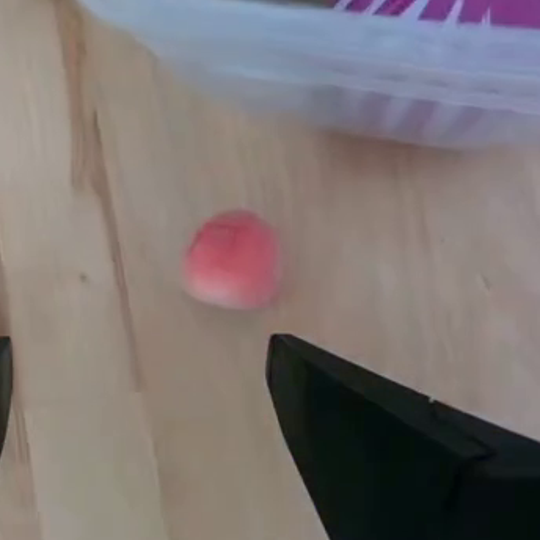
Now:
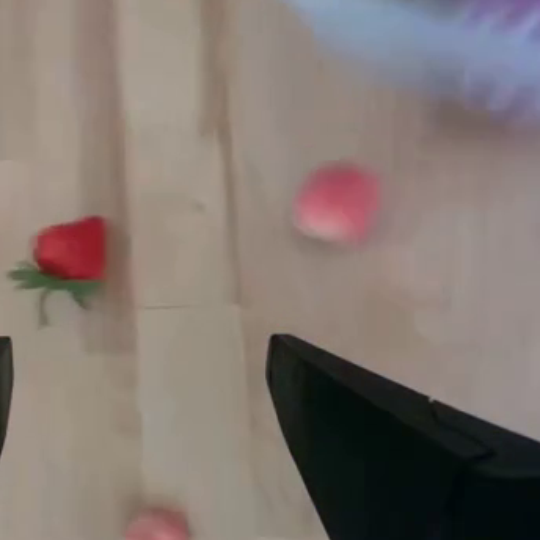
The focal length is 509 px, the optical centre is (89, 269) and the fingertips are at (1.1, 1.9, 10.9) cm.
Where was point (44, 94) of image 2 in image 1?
out of view
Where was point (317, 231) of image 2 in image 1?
[217, 296]
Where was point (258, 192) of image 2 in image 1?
[147, 253]
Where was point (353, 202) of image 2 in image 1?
[252, 257]
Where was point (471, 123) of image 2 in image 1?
[367, 151]
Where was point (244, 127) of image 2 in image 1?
[123, 180]
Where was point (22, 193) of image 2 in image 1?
out of view
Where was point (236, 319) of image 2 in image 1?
[138, 409]
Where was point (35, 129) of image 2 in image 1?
out of view
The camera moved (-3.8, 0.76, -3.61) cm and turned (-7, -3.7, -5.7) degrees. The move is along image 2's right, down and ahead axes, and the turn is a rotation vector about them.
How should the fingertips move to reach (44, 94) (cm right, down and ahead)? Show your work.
Same point in image 1: out of view, so can't triangulate
Estimated depth ≈ 25.5 cm
Right of the camera = (x - centre x) × depth / focal length = (44 - 89) × 25.5 / 509 = -2.3 cm
Down from the camera = (y - centre y) × depth / focal length = (94 - 269) × 25.5 / 509 = -8.8 cm
Offset = (right, down, depth) - fingertips = (-2.3, -8.8, 25.5) - (1.1, 1.9, 10.9) = (-3.4, -10.7, 14.6) cm
Is that point where the fingertips would close? no
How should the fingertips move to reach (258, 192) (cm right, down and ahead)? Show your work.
Same point in image 1: (147, 253)
Lens distortion: small
Without the rotation = (147, 253) rotated by (7, 3.7, 5.7) degrees = (186, 197)
Shift in x = 186 - 258 = -72 px
Pixels from centre = 186 - 89 = 97 px
Depth = (focal length × move right - pixels from centre × move ahead) / shift = (509 × (-3.8) - 97 × (-3.61)) / (-72) = (-1934.2 - (-350.17)) / (-72) = -1584.03 / (-72) = 22.0 cm
Right of the camera = (x - centre x) × depth / focal length = (258 - 89) × 22.0 / 509 = 7.3 cm
Down from the camera = (y - centre y) × depth / focal length = (192 - 269) × 22.0 / 509 = -3.3 cm
Offset = (right, down, depth) - fingertips = (7.3, -3.3, 22.0) - (1.1, 1.9, 10.9) = (6.2, -5.2, 11.1) cm
Is that point where the fingertips would close? no
